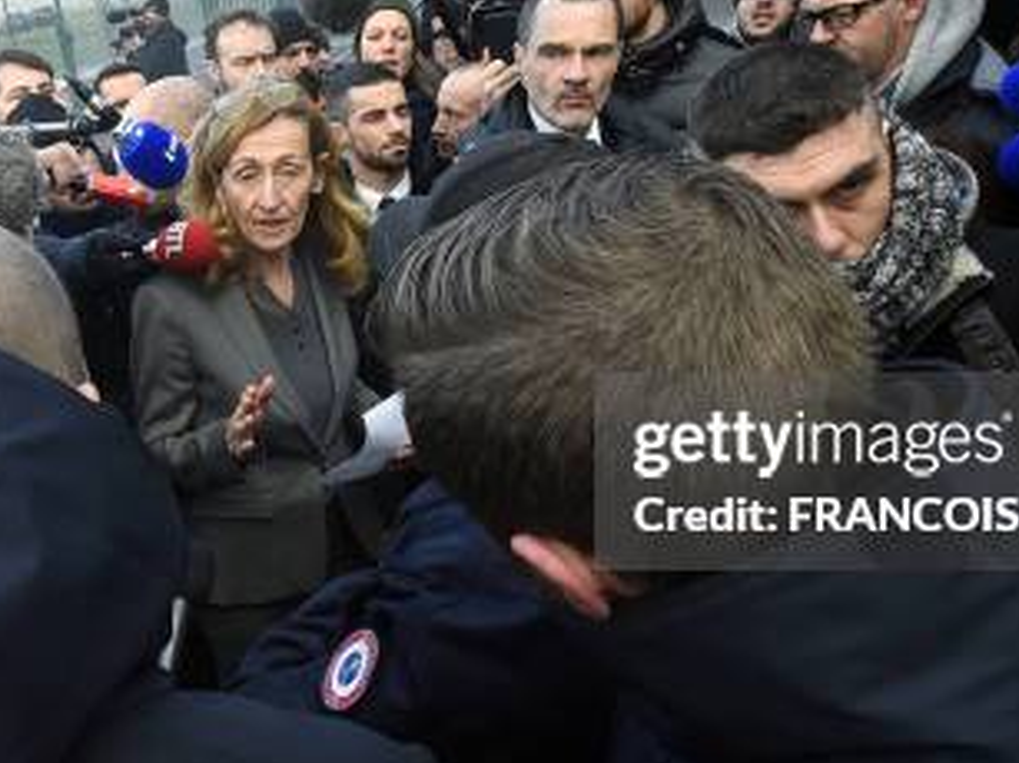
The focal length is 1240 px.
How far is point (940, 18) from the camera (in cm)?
180.0
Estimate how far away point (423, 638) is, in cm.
86.8
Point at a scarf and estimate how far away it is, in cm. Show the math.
Position in the image: (914, 233)
Endpoints: (884, 353), (934, 147)
Size in pixels = √((934 - 884)² + (353 - 147)²) = 212 px
Real size ≈ 21.3 cm
Depth = focal length · real size / size in pixels = 1240 · 21.3 / 212 = 124.6 cm
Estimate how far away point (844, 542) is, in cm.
66.6
